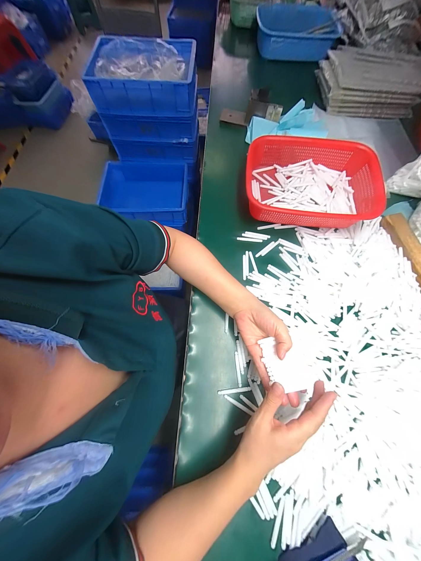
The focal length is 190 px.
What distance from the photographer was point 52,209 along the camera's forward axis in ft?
0.569

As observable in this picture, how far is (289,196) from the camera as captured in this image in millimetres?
458

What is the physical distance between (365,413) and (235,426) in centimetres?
22.3

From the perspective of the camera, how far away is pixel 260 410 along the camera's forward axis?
0.253m

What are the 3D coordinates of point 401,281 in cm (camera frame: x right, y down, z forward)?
(40.8, 0.3, 40.4)

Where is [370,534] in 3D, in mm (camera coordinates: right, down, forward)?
(230, 365, 271)

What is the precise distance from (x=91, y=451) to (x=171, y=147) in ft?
3.534

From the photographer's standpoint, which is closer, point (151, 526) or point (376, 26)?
point (151, 526)

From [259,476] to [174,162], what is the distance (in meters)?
1.136

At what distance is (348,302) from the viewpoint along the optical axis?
393 millimetres

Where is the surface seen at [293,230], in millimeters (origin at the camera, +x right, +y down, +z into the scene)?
(199, -120, 453)

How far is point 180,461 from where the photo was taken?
297 millimetres

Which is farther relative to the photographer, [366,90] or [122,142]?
[122,142]

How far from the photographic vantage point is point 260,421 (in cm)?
24.9

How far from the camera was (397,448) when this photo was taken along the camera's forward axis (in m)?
0.306

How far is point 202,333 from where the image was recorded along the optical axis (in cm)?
37.2

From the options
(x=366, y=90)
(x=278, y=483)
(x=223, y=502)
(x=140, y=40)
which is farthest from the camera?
(x=140, y=40)

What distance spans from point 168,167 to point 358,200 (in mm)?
857

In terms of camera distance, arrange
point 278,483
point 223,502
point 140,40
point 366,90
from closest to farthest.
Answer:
point 223,502 → point 278,483 → point 366,90 → point 140,40

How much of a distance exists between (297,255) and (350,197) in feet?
0.670

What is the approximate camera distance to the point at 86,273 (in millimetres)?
190

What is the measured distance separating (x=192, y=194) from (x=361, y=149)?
0.803m

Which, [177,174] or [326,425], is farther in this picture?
[177,174]
